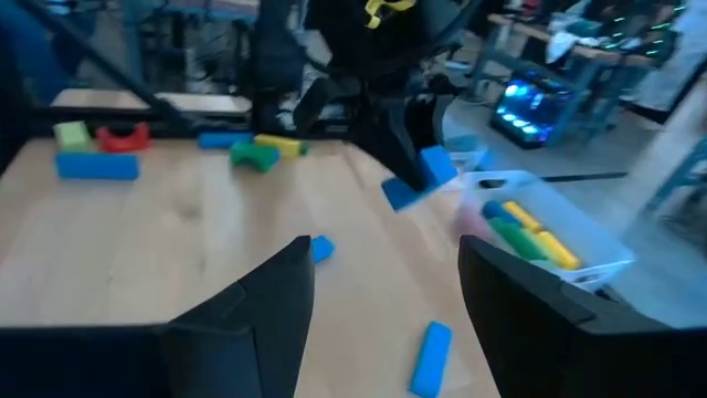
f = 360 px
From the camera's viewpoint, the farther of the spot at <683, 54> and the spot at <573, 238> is the spot at <683, 54>.
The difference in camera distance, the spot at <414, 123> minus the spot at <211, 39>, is -243 centimeters.
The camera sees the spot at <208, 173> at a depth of 54 centimeters.
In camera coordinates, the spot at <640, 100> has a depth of 452 centimeters.
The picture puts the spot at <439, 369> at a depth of 34 centimeters.
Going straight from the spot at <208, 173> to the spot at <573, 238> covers 54 centimeters.
